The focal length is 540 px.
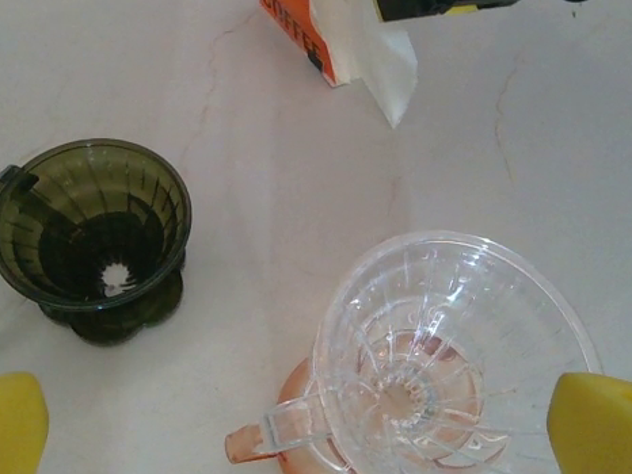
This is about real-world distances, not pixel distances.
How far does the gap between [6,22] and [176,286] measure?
298 mm

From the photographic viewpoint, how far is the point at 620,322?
15.95 inches

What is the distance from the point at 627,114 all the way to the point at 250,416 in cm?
44.4

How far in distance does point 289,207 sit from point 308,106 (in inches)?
4.08

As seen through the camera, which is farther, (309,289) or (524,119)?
(524,119)

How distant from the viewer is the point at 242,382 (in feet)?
1.109

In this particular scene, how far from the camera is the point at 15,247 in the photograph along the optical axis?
11.07 inches

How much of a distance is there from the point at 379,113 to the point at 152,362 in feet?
0.902

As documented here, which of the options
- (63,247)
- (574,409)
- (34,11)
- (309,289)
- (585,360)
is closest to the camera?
(574,409)

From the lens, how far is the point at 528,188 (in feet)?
1.473

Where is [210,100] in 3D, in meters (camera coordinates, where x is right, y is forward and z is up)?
(-0.088, 0.436, 0.114)

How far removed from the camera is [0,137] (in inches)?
15.24

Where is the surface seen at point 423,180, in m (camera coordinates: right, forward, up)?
(0.087, 0.435, 0.046)

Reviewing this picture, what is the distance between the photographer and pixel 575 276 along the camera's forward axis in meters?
0.417

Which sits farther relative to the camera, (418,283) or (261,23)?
(261,23)

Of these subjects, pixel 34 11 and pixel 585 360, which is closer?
pixel 585 360

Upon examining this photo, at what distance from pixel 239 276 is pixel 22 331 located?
0.141m

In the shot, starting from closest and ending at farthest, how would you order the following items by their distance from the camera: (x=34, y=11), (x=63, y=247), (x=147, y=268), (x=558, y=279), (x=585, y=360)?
(x=585, y=360)
(x=63, y=247)
(x=147, y=268)
(x=558, y=279)
(x=34, y=11)

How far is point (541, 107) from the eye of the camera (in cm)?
49.7

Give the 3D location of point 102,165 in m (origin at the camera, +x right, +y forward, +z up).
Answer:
(-0.129, 0.313, 0.043)

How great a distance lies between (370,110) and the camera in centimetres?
46.1

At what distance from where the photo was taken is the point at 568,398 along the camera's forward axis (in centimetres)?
9.2

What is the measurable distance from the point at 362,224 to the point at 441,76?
184 millimetres
